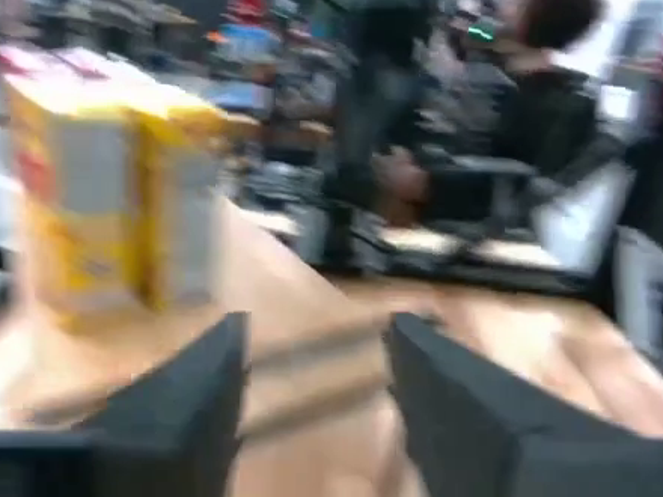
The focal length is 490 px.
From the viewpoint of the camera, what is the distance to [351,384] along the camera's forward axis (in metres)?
0.26

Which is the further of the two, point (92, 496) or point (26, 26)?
point (26, 26)

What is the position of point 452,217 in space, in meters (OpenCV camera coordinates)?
(0.471, -0.121, 1.984)

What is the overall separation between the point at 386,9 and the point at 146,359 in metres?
0.29

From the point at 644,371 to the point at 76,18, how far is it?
5.02 meters

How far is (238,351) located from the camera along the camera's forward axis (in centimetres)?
8.6

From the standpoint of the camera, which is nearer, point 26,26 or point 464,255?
point 464,255

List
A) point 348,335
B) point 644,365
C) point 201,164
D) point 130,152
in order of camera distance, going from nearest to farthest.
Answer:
point 130,152 < point 201,164 < point 348,335 < point 644,365

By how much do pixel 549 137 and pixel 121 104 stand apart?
1.95 metres

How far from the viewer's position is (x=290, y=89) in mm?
422

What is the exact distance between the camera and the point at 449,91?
384mm

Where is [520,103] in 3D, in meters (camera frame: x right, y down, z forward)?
(0.699, -0.542, 1.899)

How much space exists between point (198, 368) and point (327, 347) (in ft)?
0.70

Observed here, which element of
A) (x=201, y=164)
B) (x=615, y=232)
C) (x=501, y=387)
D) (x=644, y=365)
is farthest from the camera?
(x=615, y=232)

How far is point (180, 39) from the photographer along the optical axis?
434.5cm

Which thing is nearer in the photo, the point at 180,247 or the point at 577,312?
the point at 180,247

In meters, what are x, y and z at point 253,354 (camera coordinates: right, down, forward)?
(-0.043, 0.059, 0.266)

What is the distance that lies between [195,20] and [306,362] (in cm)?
473.1

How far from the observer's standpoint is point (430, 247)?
0.78m

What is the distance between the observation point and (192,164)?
0.860ft

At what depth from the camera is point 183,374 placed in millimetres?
72

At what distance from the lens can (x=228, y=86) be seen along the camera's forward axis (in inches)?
82.75
